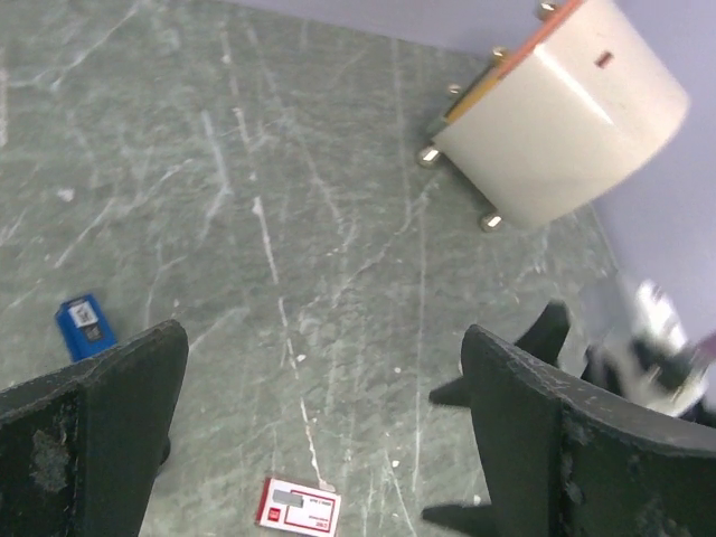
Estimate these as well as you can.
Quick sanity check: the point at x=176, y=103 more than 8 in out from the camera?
yep
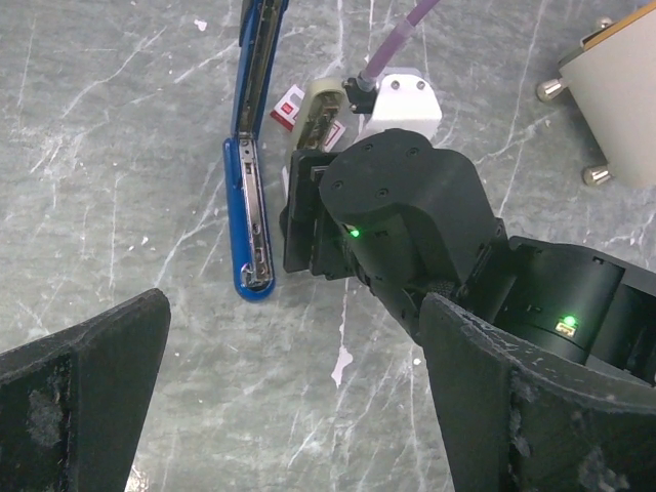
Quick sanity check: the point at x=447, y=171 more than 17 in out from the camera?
nope
